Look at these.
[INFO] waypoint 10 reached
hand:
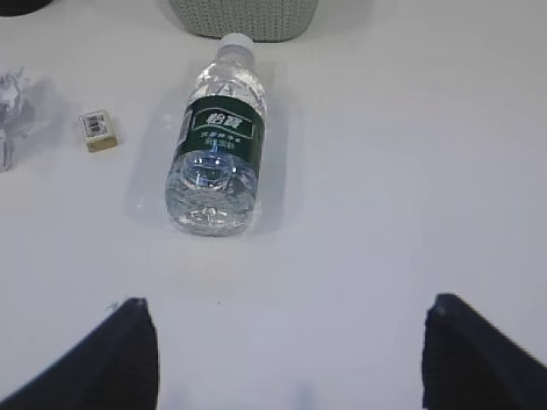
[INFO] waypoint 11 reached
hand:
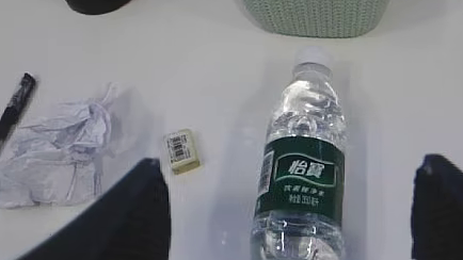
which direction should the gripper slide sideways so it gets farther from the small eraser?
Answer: Right.
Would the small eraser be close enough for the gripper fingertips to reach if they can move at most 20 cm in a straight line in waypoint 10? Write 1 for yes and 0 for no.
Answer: 0
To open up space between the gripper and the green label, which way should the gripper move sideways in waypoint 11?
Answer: Left.
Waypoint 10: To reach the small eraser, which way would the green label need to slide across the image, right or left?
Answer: Left.
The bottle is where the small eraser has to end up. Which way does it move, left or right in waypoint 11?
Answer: Right.
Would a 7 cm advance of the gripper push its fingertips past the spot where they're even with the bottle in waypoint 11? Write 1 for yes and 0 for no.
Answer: 0
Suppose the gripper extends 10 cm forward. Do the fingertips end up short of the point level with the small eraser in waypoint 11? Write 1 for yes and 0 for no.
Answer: 1
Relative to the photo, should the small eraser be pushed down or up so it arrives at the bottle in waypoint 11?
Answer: Down.
